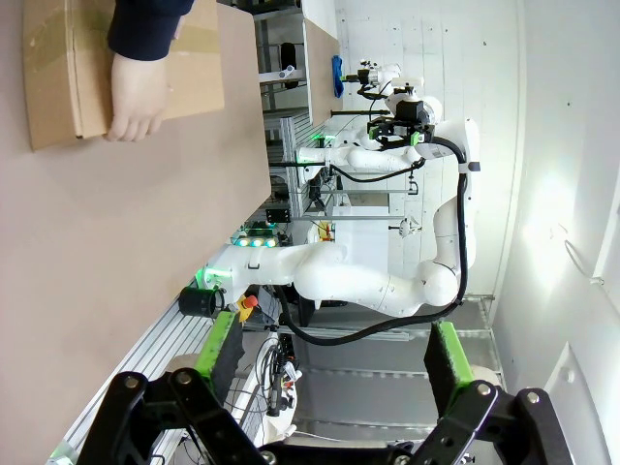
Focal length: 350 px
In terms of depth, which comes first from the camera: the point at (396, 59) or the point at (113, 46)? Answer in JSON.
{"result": "point at (113, 46)"}
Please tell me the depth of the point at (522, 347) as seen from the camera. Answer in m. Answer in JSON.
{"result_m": 2.98}
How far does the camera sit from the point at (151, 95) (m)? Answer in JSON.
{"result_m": 0.34}
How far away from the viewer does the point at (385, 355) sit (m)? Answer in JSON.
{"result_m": 3.57}
